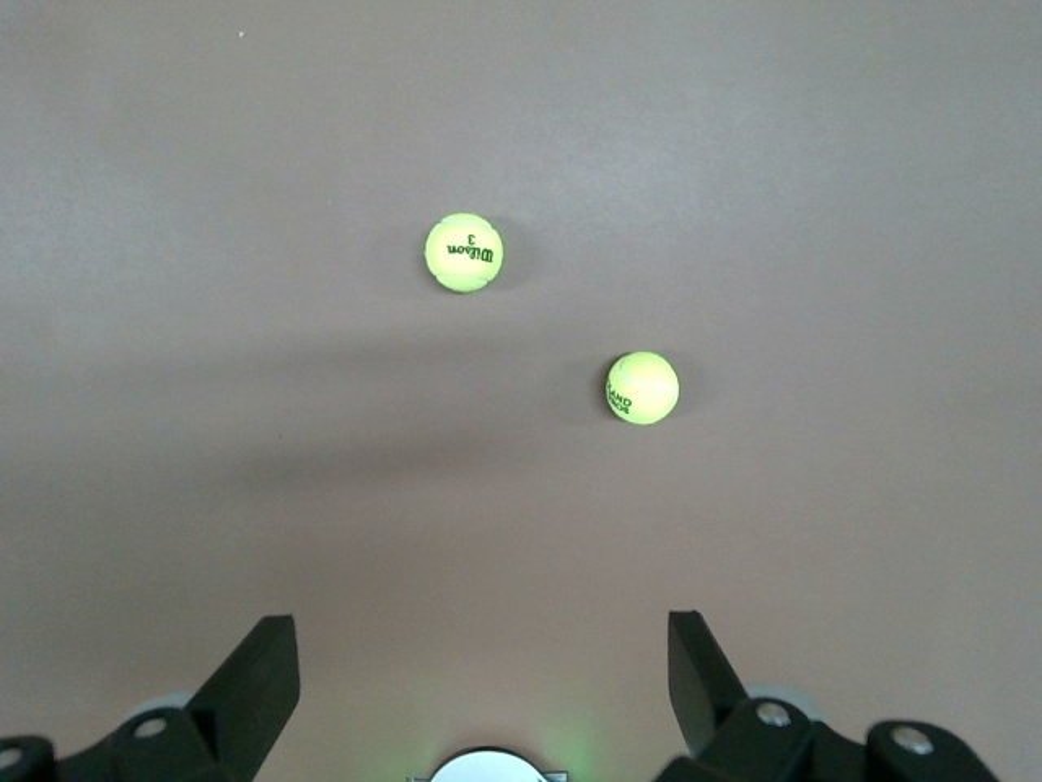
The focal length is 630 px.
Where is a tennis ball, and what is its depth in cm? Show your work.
Position in the image: (464, 245)
Edges: (436, 224), (491, 280)
Size in pixels = √((491 - 436)² + (280 - 224)²) = 78 px
Physical size ≈ 6.7 cm
Depth = focal length · physical size / size in pixels = 630 · 6.7 / 78 = 54.1 cm
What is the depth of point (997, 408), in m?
0.639
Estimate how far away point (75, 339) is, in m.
0.615
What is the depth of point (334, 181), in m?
0.584
